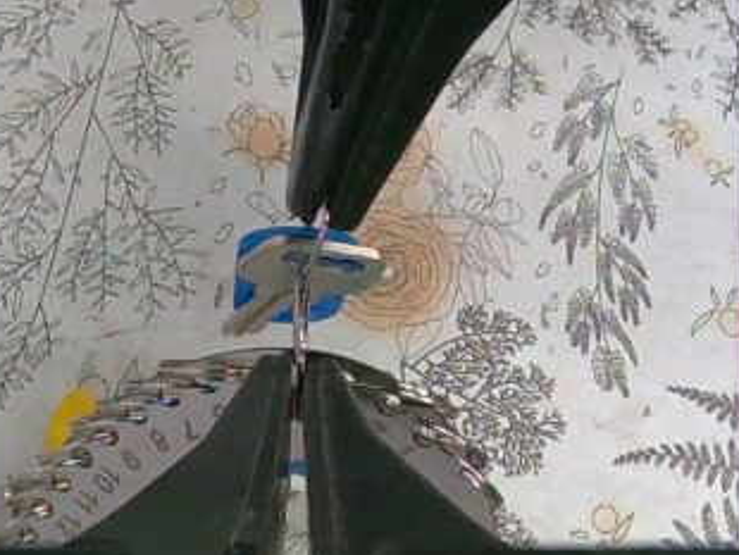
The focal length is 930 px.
The z-distance from the camera to the blue key at (301,275) is 0.157 meters.
In camera coordinates, the spot at pixel (592,303) has a depth of 0.273 meters.
Between the spot at pixel (692,372) and the spot at pixel (418,103), the one closer to the camera is the spot at pixel (418,103).
The distance from the spot at pixel (458,413) to the blue key at (301,275) is 0.110 meters.
The real-world distance between the spot at pixel (413,522) and the spot at pixel (559,427) is approximately 0.182 meters.
Of the spot at pixel (413,522) and the spot at pixel (458,413), the lower depth value goes to the spot at pixel (413,522).
The estimated depth of the spot at pixel (578,241) from the camera is 0.280 meters.
